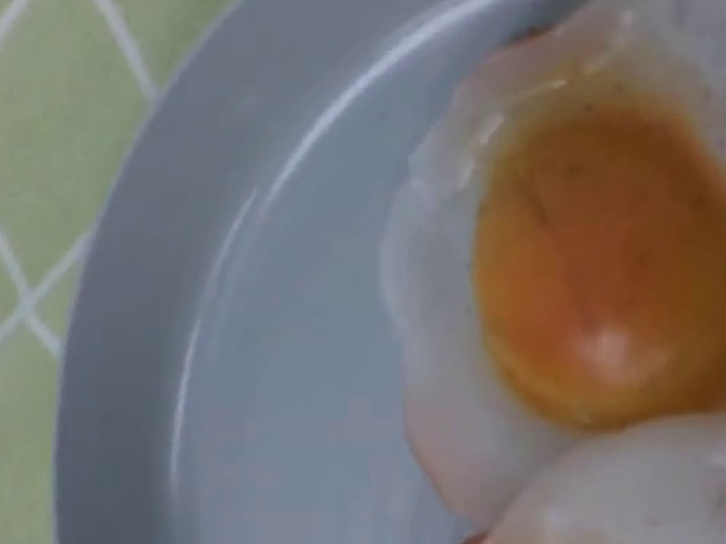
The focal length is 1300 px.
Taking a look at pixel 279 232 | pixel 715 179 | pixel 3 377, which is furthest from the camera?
pixel 3 377

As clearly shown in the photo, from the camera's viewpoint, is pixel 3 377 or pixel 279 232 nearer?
pixel 279 232

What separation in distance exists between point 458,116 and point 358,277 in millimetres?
30

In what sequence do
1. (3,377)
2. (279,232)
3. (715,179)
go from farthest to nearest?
(3,377), (279,232), (715,179)

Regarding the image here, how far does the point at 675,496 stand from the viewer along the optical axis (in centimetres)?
14.3

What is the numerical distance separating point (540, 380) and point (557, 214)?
0.068 feet

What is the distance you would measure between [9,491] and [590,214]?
0.142m

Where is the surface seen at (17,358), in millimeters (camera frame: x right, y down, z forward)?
(-62, 16, 239)

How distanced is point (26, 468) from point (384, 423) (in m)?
0.089

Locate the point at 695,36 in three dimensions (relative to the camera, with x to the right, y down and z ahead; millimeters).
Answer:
(37, -26, 144)

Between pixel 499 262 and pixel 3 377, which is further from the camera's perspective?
pixel 3 377

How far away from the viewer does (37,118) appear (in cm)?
22.8

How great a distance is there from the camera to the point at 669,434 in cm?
14.6

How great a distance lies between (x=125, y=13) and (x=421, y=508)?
0.092 metres

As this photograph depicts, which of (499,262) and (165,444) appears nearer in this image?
(499,262)

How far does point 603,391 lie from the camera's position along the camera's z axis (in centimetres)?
15.3

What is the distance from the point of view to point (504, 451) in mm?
167

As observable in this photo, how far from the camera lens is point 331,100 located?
180mm

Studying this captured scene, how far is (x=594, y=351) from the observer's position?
0.500ft

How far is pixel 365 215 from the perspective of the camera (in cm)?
18.0

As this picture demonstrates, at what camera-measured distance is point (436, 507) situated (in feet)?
0.592

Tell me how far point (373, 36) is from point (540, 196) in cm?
3.4

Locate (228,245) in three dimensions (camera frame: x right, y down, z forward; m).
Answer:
(-0.020, -0.004, 0.196)
